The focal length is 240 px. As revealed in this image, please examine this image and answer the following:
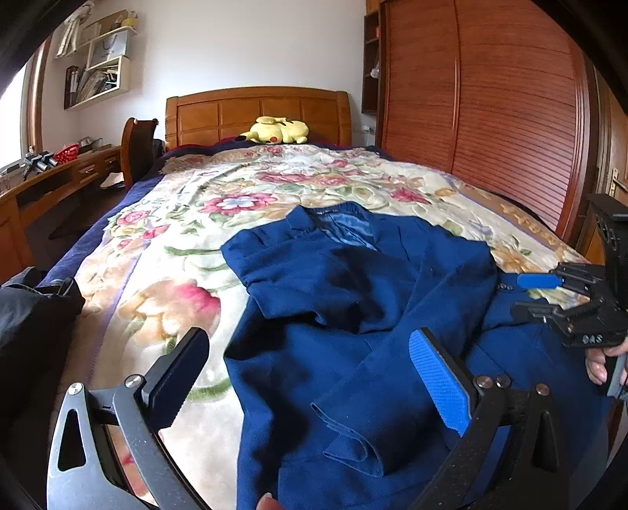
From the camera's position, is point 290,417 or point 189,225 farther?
point 189,225

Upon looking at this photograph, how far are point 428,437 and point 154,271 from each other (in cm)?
41.2

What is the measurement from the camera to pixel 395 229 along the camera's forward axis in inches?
17.31

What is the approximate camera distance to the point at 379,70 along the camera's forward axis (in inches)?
49.37

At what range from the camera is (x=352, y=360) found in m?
0.210

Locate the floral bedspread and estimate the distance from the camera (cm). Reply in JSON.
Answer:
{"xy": [165, 274], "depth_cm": 32.9}

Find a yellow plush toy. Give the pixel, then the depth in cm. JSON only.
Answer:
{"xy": [275, 131], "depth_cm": 139.8}

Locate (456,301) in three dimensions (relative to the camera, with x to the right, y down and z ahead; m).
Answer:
(0.164, 0.042, 0.230)

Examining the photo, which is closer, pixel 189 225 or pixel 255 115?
pixel 189 225

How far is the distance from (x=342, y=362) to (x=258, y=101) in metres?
1.814

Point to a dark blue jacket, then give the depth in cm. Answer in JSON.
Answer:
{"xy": [353, 298], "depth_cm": 24.8}

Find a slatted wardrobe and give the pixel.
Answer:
(491, 98)

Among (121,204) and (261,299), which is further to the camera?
(121,204)

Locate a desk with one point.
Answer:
[51, 176]

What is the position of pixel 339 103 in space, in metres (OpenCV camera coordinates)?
(0.252, -1.276, 1.620)

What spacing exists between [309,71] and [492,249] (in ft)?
6.078

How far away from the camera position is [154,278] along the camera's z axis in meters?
0.320

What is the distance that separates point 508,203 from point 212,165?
1.320 metres

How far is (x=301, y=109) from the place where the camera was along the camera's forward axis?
1559mm

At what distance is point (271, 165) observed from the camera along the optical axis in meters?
1.129

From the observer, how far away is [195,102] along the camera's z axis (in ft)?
4.283

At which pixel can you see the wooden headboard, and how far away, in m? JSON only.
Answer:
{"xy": [255, 110], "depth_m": 1.464}

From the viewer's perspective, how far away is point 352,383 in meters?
0.160
